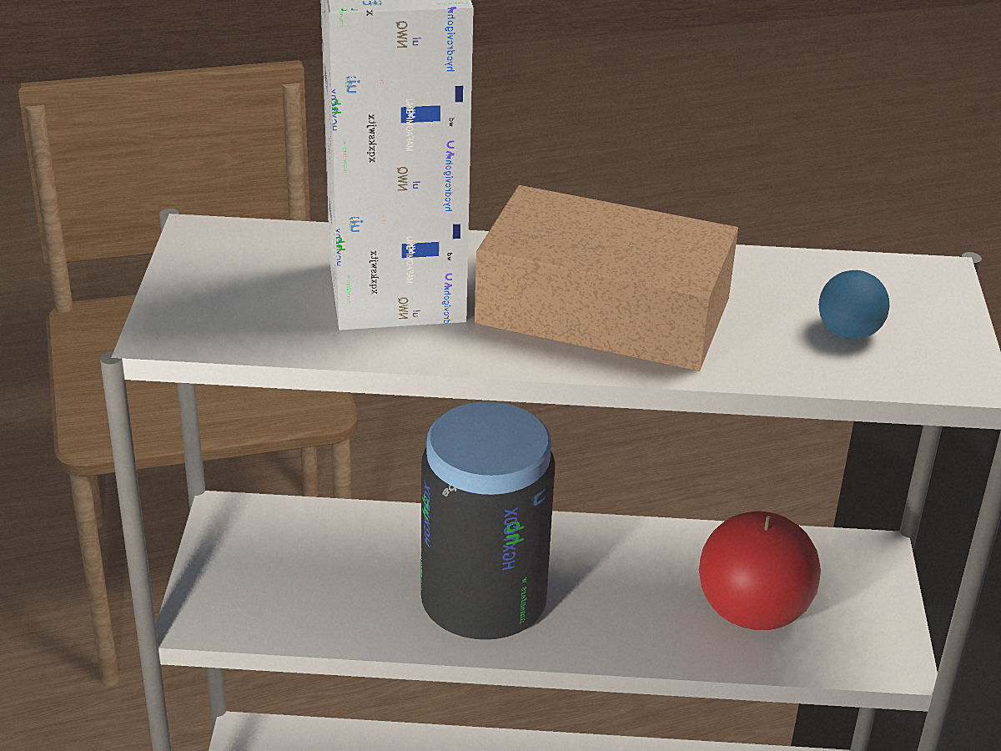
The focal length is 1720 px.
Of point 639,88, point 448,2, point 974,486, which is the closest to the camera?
point 448,2

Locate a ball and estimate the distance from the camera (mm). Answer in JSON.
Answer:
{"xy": [853, 304], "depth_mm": 961}

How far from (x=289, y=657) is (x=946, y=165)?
3.354 m

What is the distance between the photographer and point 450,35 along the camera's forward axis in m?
0.880

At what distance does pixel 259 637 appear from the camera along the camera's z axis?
109.7cm

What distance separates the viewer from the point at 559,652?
1095 millimetres

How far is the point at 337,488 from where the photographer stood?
2590 millimetres

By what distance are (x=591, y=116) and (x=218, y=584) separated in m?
3.272

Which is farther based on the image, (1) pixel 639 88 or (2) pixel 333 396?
(1) pixel 639 88

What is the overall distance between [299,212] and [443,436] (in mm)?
1732

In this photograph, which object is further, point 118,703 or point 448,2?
point 118,703

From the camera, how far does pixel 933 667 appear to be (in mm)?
1095

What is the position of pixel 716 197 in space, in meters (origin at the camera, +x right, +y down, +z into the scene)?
(0.503, -0.414, 3.985)

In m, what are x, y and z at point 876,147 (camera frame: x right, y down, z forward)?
(0.920, -0.559, 4.202)

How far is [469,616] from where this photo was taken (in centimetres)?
108.3

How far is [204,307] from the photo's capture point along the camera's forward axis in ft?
3.262

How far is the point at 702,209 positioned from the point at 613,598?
287.8 centimetres

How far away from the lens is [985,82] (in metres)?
4.503
